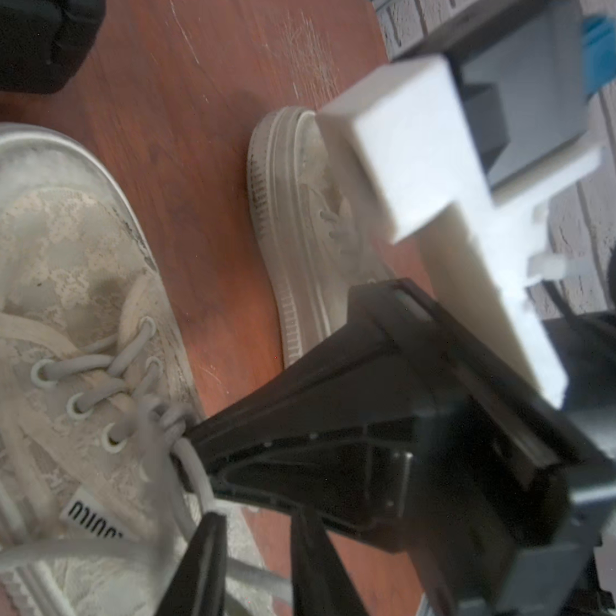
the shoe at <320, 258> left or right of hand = right
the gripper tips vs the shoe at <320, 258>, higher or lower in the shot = lower
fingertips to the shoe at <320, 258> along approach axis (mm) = 186
